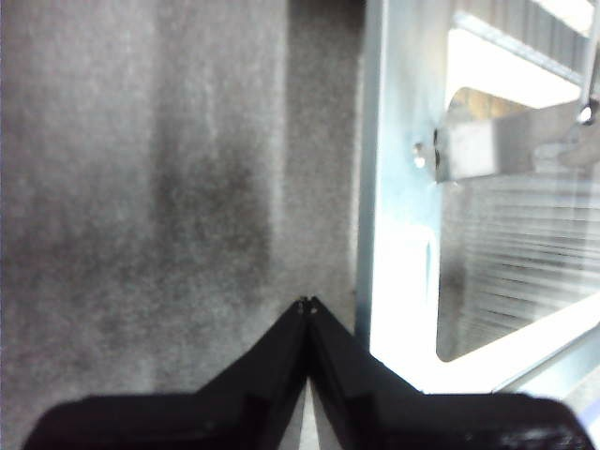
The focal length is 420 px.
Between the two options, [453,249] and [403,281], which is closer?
[403,281]

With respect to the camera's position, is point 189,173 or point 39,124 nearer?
point 39,124

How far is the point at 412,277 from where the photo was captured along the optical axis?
126mm

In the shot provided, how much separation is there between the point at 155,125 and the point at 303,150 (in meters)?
0.049

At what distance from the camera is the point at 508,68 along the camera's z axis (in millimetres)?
190

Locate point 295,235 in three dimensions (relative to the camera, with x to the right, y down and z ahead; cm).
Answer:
(-0.4, 0.3, 14.2)

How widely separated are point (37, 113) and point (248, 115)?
5.4 cm

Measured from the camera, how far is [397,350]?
122 mm

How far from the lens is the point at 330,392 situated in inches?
3.38

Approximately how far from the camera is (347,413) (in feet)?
0.232

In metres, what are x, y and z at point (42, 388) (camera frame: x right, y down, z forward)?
(-0.061, 0.038, 0.099)

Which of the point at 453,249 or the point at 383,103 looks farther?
the point at 453,249

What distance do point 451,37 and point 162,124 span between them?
0.095m

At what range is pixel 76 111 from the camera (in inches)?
3.84

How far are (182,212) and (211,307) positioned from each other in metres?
0.030

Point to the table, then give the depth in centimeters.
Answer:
[142, 187], 10.9 centimeters

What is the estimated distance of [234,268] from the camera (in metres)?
0.128

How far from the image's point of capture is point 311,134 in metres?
0.142
